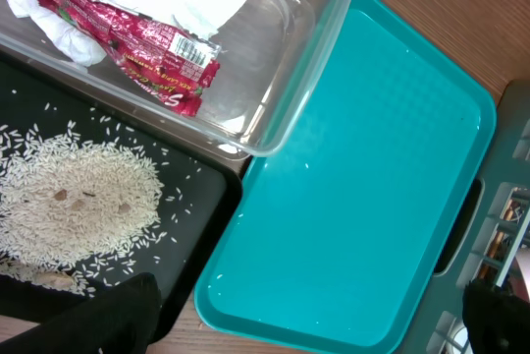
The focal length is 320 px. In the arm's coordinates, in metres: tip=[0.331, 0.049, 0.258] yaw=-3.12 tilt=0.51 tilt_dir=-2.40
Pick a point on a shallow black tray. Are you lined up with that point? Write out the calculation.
Shallow black tray: at (210, 212)
Spot straight below the gripper: (215, 178)
Error right in the picture: about -0.006 m
Error up in the picture: about -0.036 m
Picture right, in the arm's axes = (cos(yaw), sin(yaw)) = (cos(-3.12), sin(-3.12)) = (-1.000, -0.022)
Picture up, in the arm's axes = (-sin(yaw), cos(yaw)) = (0.022, -1.000)
Move = error right * picture right + error up * picture up = -0.006 * (-1.000, -0.022) + (-0.036) * (0.022, -1.000) = (0.005, 0.036) m
Target = tip + move = (0.331, 0.049) + (0.005, 0.036) = (0.336, 0.085) m
Length of the move = sqrt(0.005^2 + 0.036^2) = 0.036 m
Lined up (within 0.02 m)? 0.036 >= 0.02, so no
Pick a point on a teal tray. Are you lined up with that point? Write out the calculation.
Teal tray: at (361, 187)
Spot straight below the gripper: (215, 178)
Error right in the picture: about 0.179 m
Error up in the picture: about -0.017 m
Picture right, in the arm's axes = (cos(yaw), sin(yaw)) = (cos(-3.12), sin(-3.12)) = (-1.000, -0.022)
Picture up, in the arm's axes = (-sin(yaw), cos(yaw)) = (0.022, -1.000)
Move = error right * picture right + error up * picture up = 0.179 * (-1.000, -0.022) + (-0.017) * (0.022, -1.000) = (-0.179, 0.013) m
Target = tip + move = (0.331, 0.049) + (-0.179, 0.013) = (0.152, 0.062) m
Length of the move = sqrt((-0.179)^2 + 0.013^2) = 0.179 m
Lined up (within 0.02 m)? 0.179 >= 0.02, so no
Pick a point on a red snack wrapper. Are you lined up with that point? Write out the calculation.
Red snack wrapper: at (155, 54)
Spot straight below the gripper: (215, 178)
Error right in the picture: about -0.050 m
Error up in the picture: about 0.113 m
Picture right, in the arm's axes = (cos(yaw), sin(yaw)) = (cos(-3.12), sin(-3.12)) = (-1.000, -0.022)
Picture up, in the arm's axes = (-sin(yaw), cos(yaw)) = (0.022, -1.000)
Move = error right * picture right + error up * picture up = -0.050 * (-1.000, -0.022) + 0.113 * (0.022, -1.000) = (0.052, -0.112) m
Target = tip + move = (0.331, 0.049) + (0.052, -0.112) = (0.383, -0.063) m
Length of the move = sqrt(0.052^2 + (-0.112)^2) = 0.123 m
Lined up (within 0.02 m)? 0.123 >= 0.02, so no
